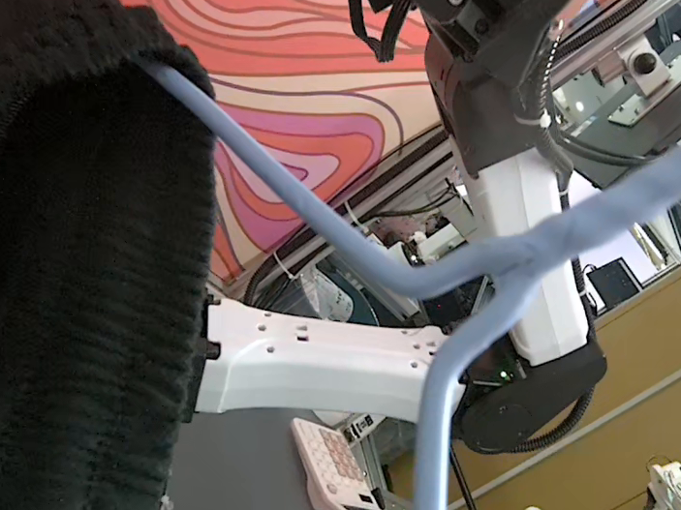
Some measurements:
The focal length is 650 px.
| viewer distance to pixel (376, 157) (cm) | 78.3 |
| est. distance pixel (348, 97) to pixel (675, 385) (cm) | 201.2 |
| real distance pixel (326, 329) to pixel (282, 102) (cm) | 30.7 |
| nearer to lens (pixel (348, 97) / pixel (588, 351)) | pixel (588, 351) |
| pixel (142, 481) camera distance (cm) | 14.1 |
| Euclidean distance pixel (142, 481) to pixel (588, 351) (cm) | 42.1 |
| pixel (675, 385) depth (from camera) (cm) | 221.0 |
